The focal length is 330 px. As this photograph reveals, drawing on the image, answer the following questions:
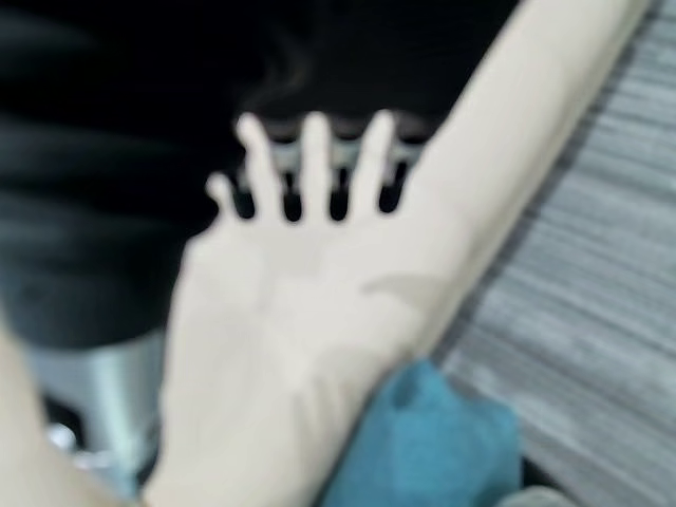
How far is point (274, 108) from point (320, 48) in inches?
0.71

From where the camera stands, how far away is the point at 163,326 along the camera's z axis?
0.092 meters

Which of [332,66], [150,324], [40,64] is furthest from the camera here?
[150,324]

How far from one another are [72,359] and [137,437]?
0.131ft

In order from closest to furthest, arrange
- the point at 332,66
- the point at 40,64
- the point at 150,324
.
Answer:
the point at 40,64 < the point at 332,66 < the point at 150,324

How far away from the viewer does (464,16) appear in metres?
0.062

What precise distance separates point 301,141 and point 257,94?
0.057 meters

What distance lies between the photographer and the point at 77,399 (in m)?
0.095

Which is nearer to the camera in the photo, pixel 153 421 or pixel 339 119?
pixel 339 119

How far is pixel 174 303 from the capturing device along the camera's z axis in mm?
93

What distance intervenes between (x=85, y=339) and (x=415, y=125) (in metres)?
0.099

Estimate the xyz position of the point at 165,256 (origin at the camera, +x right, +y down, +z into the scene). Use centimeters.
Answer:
(-3.6, -0.3, 7.8)

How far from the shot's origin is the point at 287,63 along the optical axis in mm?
62

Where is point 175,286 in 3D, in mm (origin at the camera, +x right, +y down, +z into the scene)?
(-39, 5, 89)

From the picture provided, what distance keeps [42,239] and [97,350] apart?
0.033 meters

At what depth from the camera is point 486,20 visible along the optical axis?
6.3 cm

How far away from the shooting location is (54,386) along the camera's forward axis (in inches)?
3.62

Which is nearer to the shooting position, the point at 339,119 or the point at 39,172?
the point at 39,172

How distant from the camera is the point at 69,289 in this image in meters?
0.074

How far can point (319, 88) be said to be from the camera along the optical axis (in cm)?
7.3

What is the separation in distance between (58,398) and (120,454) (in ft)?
0.095

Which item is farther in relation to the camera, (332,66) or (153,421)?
(153,421)

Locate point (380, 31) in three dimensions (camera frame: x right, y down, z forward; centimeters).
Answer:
(1.1, -4.4, 6.2)
